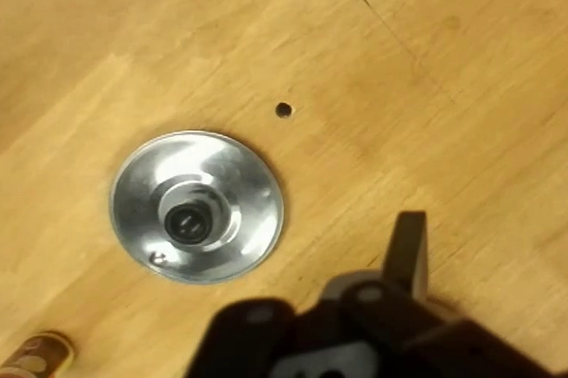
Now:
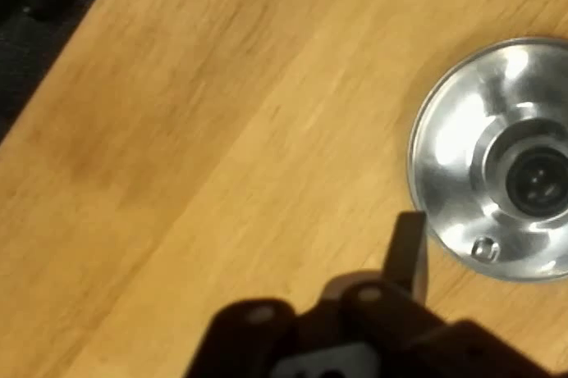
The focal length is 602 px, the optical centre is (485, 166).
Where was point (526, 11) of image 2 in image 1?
[205, 113]
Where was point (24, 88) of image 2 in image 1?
out of view
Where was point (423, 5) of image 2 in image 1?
[135, 99]
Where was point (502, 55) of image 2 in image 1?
[185, 138]
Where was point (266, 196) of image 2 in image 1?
[7, 205]
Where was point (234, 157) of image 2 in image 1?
out of view
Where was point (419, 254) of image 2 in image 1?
on the gripper
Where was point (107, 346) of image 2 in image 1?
out of view
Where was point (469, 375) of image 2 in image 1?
on the gripper
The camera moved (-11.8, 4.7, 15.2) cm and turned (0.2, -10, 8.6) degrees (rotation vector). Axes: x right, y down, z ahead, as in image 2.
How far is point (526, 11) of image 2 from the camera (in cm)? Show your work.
Match in image 1: (205, 113)
Lens distortion: small
With the camera's turn undone = (205, 113) rotated by (-0.2, 10, -8.6) degrees = (320, 151)
Disparity in x = 320 - 526 = -206 px
Pixels from centre = 320 - 485 = -165 px
Depth = (focal length * move right - pixels from centre * move ahead) / disparity = (602 * (-11.8) - (-165) * 15.2) / (-206) = (-7103.6 - (-2508)) / (-206) = -4595.6 / (-206) = 22.3 cm
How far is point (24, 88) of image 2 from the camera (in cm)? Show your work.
Match in image 1: out of view, so can't triangulate
Estimated depth: about 23.1 cm
